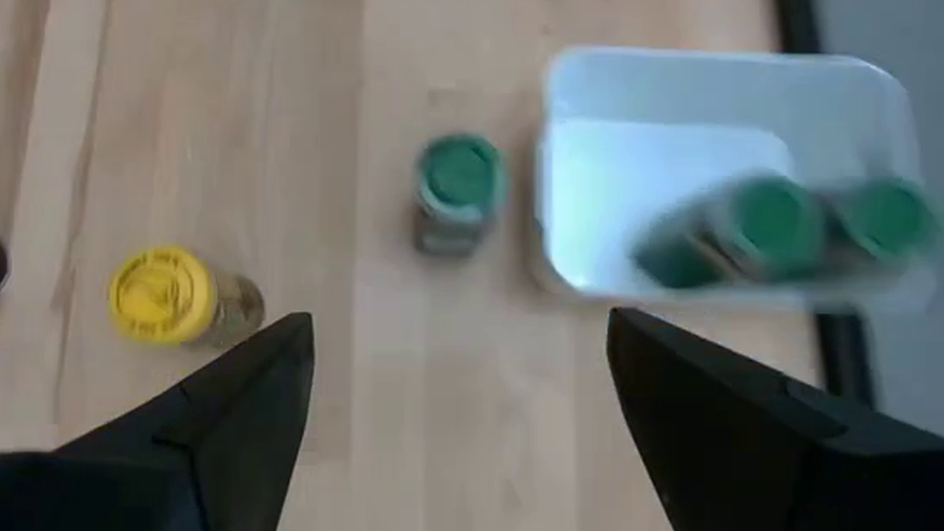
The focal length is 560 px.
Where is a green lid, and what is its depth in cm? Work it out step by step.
Position in the image: (886, 212)
Edges: (867, 181), (906, 254)
Size in pixels = √((906 - 867)² + (254 - 181)²) = 83 px
Actual size ≈ 3.7 cm
Distance = focal length · actual size / size in pixels = 560 · 3.7 / 83 = 25.0 cm
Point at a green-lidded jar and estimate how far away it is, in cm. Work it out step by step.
Position in the image: (459, 192)
Edges: (418, 192), (503, 197)
Size in pixels = √((503 - 418)² + (197 - 192)²) = 85 px
Actual size ≈ 4.1 cm
Distance = focal length · actual size / size in pixels = 560 · 4.1 / 85 = 27.0 cm
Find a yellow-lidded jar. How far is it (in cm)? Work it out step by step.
Position in the image: (180, 300)
Edges: (184, 341), (189, 252)
Size in pixels = √((189 - 184)² + (341 - 252)²) = 89 px
Actual size ≈ 4.2 cm
Distance = focal length · actual size / size in pixels = 560 · 4.2 / 89 = 26.4 cm
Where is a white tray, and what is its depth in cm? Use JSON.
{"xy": [670, 119], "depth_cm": 38.0}
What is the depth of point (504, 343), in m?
0.360
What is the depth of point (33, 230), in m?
0.379
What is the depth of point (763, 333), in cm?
36.0
